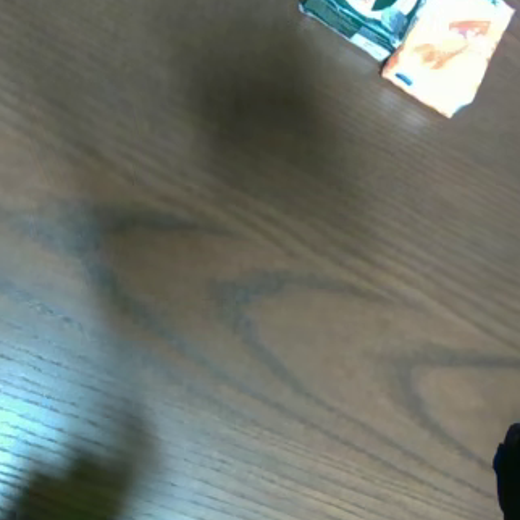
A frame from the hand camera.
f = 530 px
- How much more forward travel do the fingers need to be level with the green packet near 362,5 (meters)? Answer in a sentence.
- The forward offset of the green packet near 362,5 from the gripper's fingertips along the tool axis is 0.25 meters.
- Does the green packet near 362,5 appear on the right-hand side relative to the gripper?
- Yes.
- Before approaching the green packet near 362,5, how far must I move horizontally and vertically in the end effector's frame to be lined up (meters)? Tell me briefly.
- Move the gripper 0.07 meters right and 0.08 meters up.
